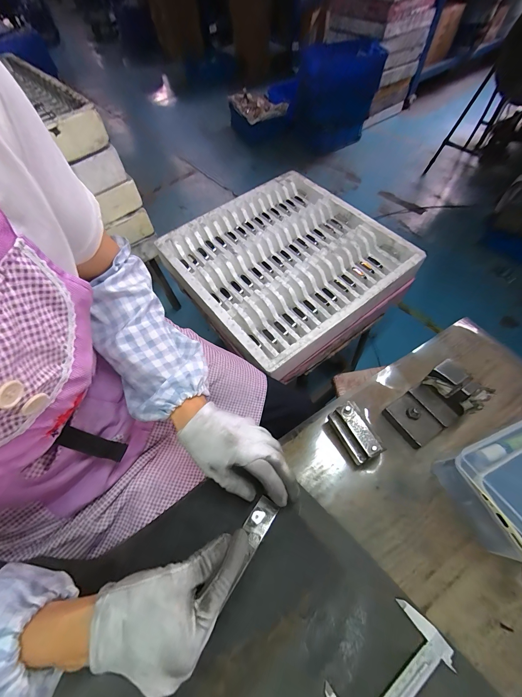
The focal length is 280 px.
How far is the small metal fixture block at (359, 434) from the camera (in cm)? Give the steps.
Edges: (338, 406), (371, 459)
True size ≈ 8.2 cm
Size in the image = √((371 - 338)² + (459 - 406)²) = 62 px
Distance = focal length × true size / size in the image = 280 × 8.2 / 62 = 37.0 cm
